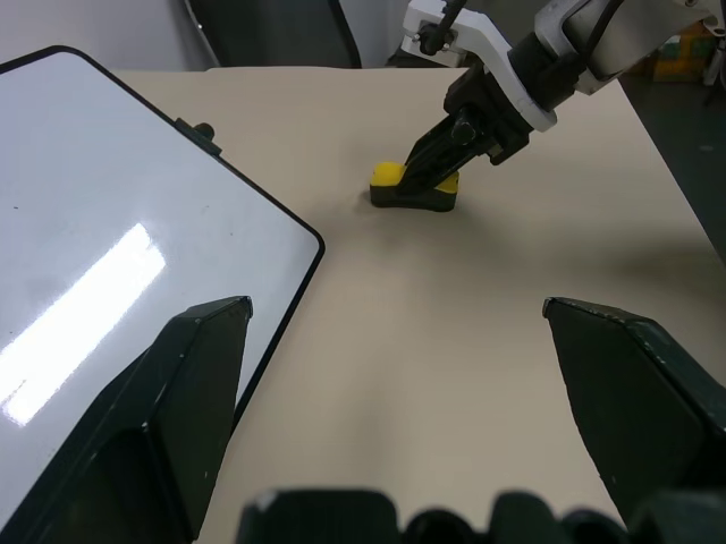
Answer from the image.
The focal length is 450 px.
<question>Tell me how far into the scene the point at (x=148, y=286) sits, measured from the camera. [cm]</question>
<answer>22.7</answer>
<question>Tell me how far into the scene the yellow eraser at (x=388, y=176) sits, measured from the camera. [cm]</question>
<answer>35.5</answer>
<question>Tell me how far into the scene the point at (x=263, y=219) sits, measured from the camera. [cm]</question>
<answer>29.7</answer>
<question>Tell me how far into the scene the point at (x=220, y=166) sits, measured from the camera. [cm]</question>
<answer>29.9</answer>
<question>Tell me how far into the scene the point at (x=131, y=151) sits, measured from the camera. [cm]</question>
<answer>26.3</answer>
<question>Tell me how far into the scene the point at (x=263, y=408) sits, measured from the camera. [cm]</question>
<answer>23.4</answer>
